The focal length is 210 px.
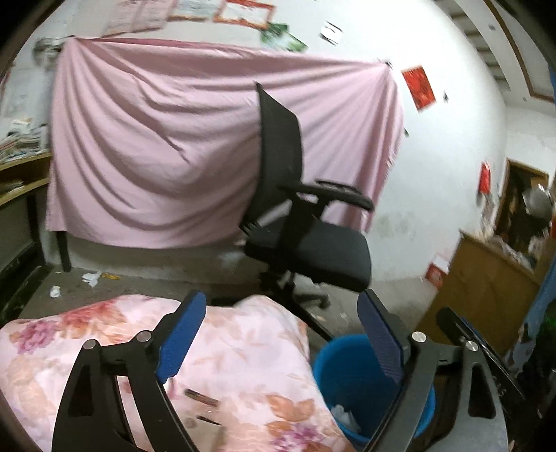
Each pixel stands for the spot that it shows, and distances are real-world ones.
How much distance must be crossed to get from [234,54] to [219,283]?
3.905 feet

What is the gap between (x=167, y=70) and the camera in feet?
2.055

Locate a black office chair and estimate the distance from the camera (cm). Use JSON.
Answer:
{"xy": [299, 216], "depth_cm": 51.2}

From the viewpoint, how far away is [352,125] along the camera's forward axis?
39.29 inches

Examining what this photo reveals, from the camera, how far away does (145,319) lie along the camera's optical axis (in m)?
0.252

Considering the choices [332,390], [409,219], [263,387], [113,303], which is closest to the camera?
[263,387]

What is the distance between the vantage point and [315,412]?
185 mm

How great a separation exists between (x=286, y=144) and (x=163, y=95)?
1.925 ft

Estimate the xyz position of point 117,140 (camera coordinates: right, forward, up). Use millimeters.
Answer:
(-704, 673, 410)

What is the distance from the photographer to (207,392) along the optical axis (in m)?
0.194

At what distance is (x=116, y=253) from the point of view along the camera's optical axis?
927mm

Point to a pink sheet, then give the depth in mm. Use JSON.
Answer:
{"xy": [195, 146], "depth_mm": 818}

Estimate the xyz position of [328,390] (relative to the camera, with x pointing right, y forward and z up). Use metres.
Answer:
(0.128, 0.432, -0.400)

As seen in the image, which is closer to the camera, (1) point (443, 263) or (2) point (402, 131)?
(2) point (402, 131)

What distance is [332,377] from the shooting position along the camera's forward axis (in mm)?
413

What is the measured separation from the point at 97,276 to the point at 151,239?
19.64 inches

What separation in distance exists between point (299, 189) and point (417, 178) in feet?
4.291

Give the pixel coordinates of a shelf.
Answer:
[21, 174]

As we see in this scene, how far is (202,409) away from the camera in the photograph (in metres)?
0.169

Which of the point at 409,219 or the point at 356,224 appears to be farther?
the point at 409,219
